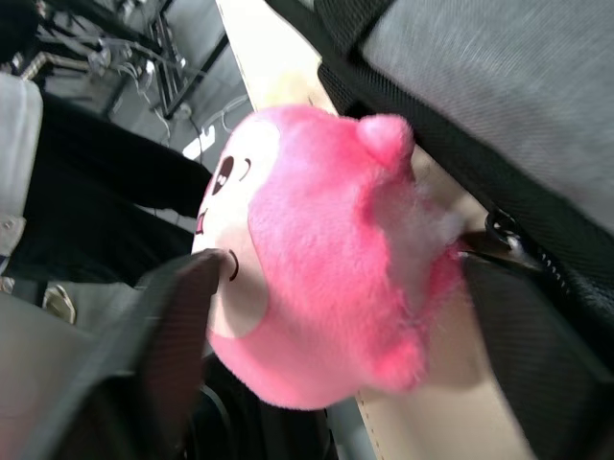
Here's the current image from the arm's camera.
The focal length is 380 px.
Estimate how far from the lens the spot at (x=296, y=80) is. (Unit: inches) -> about 7 inches
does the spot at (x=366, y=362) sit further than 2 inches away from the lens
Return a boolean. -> true
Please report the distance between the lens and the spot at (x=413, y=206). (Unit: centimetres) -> about 10 centimetres
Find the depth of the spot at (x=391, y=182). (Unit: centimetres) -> about 9 centimetres
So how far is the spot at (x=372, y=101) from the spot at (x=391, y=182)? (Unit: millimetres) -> about 34 millimetres
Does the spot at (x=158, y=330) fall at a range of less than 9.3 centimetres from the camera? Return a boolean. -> true
